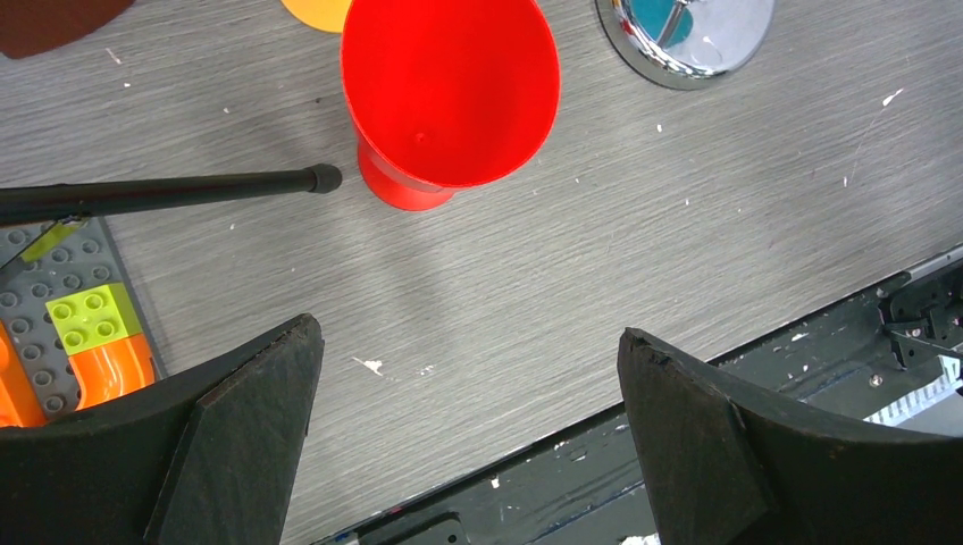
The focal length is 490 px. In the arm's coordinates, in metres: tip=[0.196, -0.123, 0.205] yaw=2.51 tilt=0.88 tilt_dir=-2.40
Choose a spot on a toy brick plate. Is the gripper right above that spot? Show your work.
Toy brick plate: pixel (35, 338)
Where the gripper would land: (409, 296)
Error right in the picture ≈ -0.215 m
Error up in the picture ≈ -0.021 m
Picture right, in the arm's axes = (cos(yaw), sin(yaw)) = (cos(2.51), sin(2.51)) = (-0.807, 0.590)
Picture up, in the arm's axes = (-sin(yaw), cos(yaw)) = (-0.590, -0.807)
Move = error right × picture right + error up × picture up = -0.215 × (-0.807, 0.590) + (-0.021) × (-0.590, -0.807) = (0.186, -0.110) m
Target = tip + move = (0.196, -0.123) + (0.186, -0.110) = (0.382, -0.233) m
Distance to move = √(0.186² + (-0.110)²) = 0.216 m
Lined up (within 0.02 m)? 0.216 ≥ 0.02, so no
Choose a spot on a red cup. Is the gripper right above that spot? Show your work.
Red cup: pixel (449, 91)
Where the gripper would land: (409, 296)
Error right in the picture ≈ 0.011 m
Error up in the picture ≈ 0.109 m
Picture right, in the arm's axes = (cos(yaw), sin(yaw)) = (cos(2.51), sin(2.51)) = (-0.807, 0.590)
Picture up, in the arm's axes = (-sin(yaw), cos(yaw)) = (-0.590, -0.807)
Move = error right × picture right + error up × picture up = 0.011 × (-0.807, 0.590) + 0.109 × (-0.590, -0.807) = (-0.073, -0.081) m
Target = tip + move = (0.196, -0.123) + (-0.073, -0.081) = (0.123, -0.204) m
Distance to move = √((-0.073)² + (-0.081)²) = 0.109 m
Lined up (within 0.02 m)? 0.109 ≥ 0.02, so no
